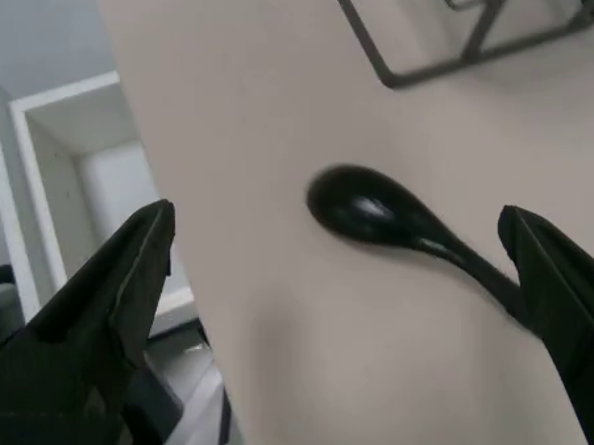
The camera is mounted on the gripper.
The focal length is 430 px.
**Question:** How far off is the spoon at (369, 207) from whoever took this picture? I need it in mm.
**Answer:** I'd say 192 mm.

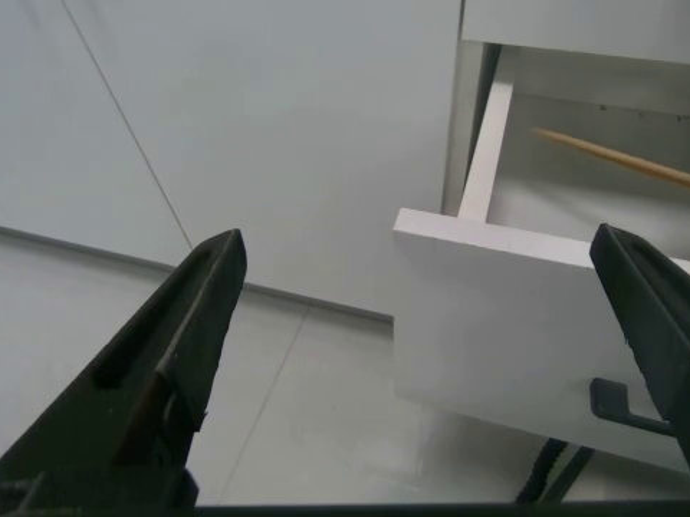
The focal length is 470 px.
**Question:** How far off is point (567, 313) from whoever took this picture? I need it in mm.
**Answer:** I'd say 235 mm.

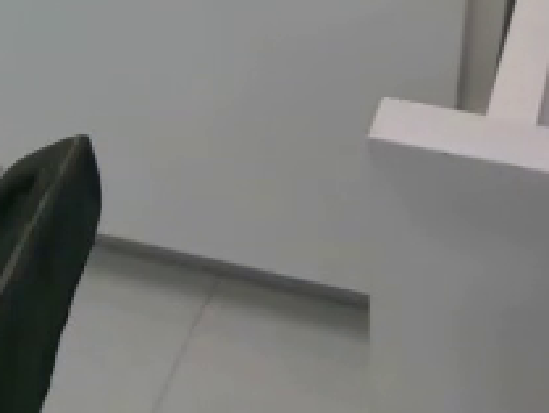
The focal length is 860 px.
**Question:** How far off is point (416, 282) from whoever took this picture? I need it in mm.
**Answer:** I'd say 276 mm.

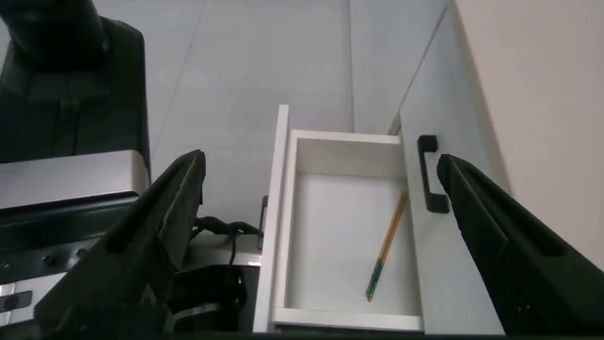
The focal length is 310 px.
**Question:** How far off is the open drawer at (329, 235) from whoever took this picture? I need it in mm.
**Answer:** I'd say 576 mm.

